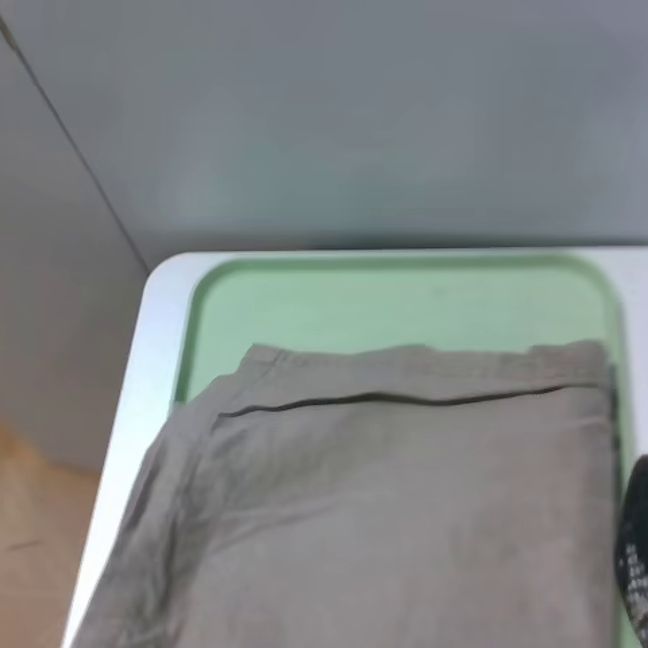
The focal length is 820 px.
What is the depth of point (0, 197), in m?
0.58
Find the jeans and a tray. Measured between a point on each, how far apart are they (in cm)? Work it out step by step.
Jeans: at (389, 500), depth ≈ 44.5 cm
Tray: at (400, 297), depth ≈ 51.7 cm
Offset in the image plane ≈ 11.3 cm
Depth offset = 51.7 - 44.5 = 7.2 cm
Straight-line distance = √(offset in the image plane² + depth offset²) = √(11.3² + 7.2²) = 13.4 cm
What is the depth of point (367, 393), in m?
0.46
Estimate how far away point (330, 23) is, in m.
0.39
